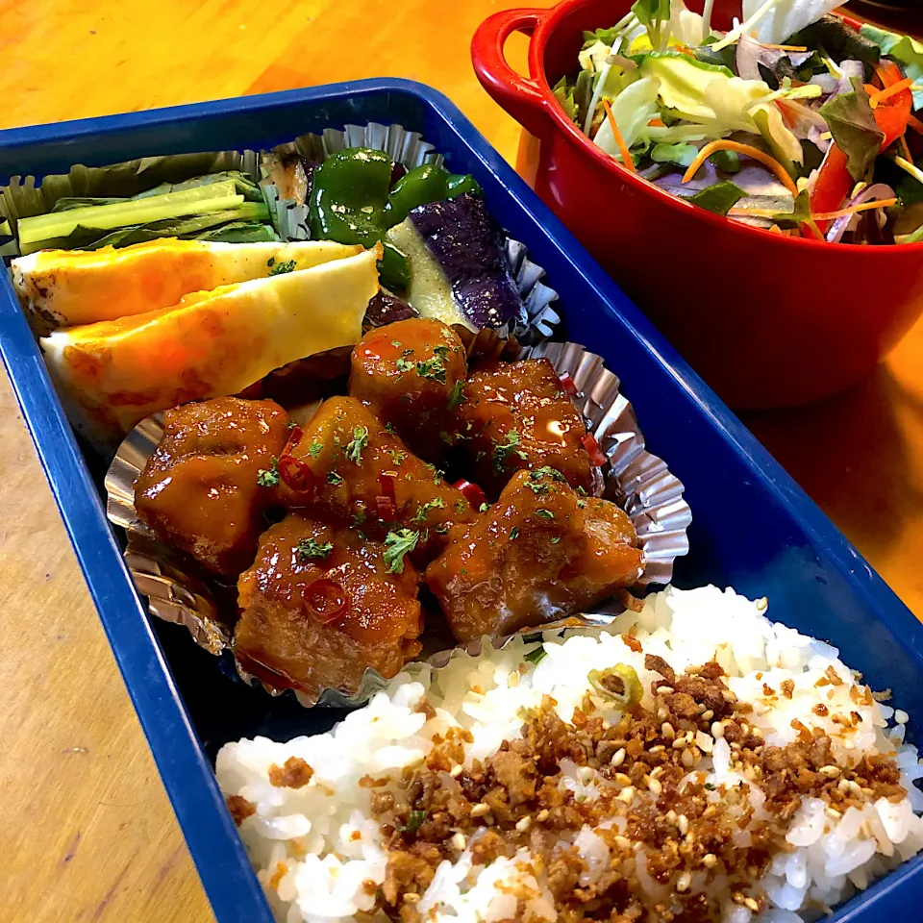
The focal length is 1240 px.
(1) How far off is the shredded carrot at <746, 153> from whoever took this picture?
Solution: It's about 25.9 cm away.
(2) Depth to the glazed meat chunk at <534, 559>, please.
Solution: 22.2 cm or so.
